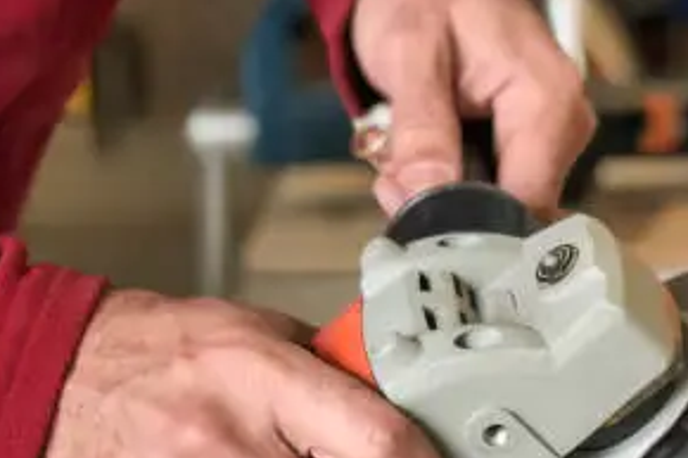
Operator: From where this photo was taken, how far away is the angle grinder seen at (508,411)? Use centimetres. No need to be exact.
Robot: 83
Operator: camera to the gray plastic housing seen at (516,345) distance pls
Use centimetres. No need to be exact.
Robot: 82
